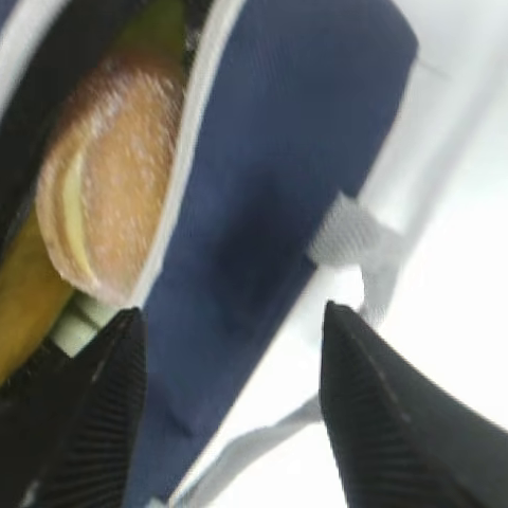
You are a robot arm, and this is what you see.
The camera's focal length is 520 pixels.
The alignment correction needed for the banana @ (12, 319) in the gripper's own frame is 9.9 cm to the left and 6.2 cm down.
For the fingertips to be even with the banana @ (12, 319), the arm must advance 10.7 cm.
